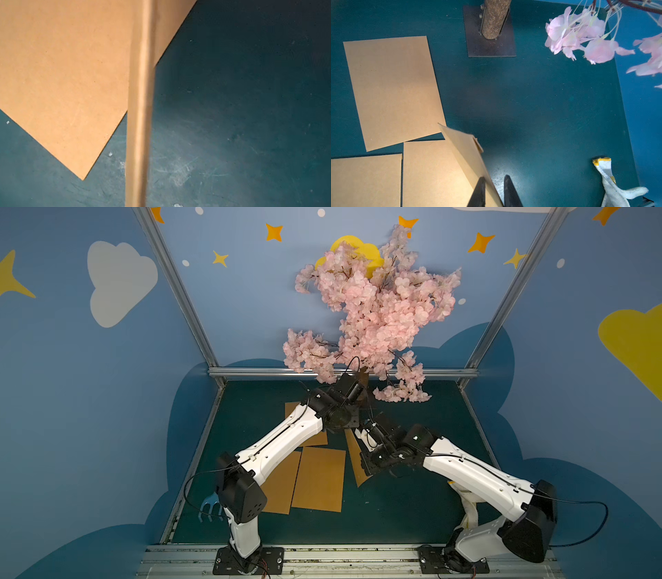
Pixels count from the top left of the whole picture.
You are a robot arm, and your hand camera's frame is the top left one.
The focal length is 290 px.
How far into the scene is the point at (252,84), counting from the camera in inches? 10.0 inches
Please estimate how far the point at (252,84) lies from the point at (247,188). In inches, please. 3.3 inches
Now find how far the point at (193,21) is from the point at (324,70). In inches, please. 4.3 inches
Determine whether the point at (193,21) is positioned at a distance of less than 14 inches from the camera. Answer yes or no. Yes
